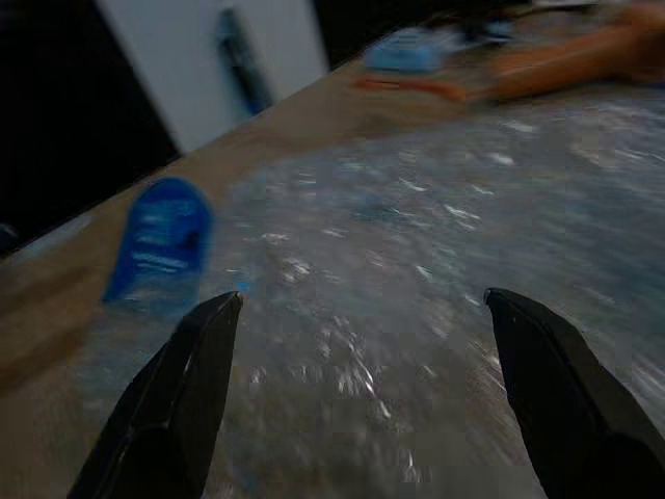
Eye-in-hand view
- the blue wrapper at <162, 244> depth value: 25.9 cm
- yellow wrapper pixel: not in this picture
